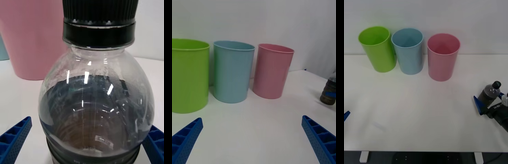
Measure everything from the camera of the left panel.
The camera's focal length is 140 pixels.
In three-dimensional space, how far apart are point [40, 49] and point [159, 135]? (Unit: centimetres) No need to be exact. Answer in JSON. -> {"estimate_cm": 26}
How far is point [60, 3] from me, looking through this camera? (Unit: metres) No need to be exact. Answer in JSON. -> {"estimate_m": 0.27}
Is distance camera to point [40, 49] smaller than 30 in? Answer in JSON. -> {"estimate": true}
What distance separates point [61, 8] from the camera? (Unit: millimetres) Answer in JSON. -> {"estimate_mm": 279}
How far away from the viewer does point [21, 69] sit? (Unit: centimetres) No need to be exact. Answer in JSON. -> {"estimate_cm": 31}
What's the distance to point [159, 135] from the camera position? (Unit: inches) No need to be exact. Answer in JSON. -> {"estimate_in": 4}
